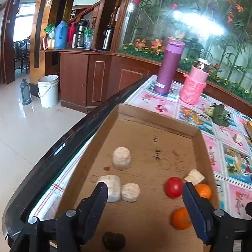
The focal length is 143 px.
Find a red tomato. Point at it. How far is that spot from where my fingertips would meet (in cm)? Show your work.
Where the fingertips would meet: pixel (145, 183), depth ≈ 13.1 cm
Red tomato: pixel (174, 187), depth ≈ 20.0 cm
Ahead = object depth - fingertip depth = 20.0 - 13.1 = 6.9 cm
Right of the fingertips ≈ 4.2 cm
Down from the fingertips ≈ 2.5 cm
Distance = √(ahead² + right² + down²) = √(6.9² + 4.2² + 2.5²) = 8.5 cm
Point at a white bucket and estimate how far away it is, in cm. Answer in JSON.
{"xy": [48, 90], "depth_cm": 135.0}
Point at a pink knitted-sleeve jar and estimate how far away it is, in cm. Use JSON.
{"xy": [195, 86], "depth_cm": 47.2}
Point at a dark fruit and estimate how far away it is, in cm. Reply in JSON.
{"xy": [113, 241], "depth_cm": 13.1}
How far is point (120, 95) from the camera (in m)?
0.433
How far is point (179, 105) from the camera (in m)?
0.488
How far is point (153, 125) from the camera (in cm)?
33.9
